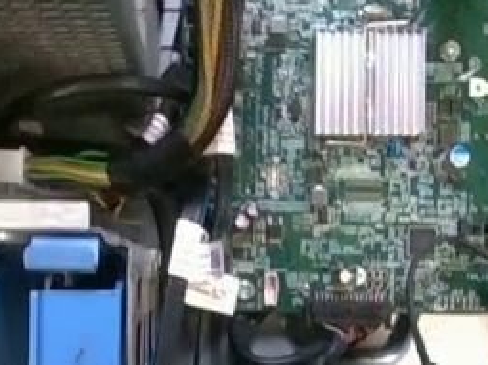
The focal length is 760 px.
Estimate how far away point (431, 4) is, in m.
0.308
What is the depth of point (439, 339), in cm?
32.3
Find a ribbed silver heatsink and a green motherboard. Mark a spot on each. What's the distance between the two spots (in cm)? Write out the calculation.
Ribbed silver heatsink: at (368, 83), depth ≈ 30.1 cm
Green motherboard: at (364, 211), depth ≈ 31.2 cm
Difference across the image ≈ 5.0 cm
Depth difference = 31.2 - 30.1 = 1.1 cm
Straight-line distance = √(difference across the image² + depth difference²) = √(5.0² + 1.1²) = 5.1 cm
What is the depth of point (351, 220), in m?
0.312
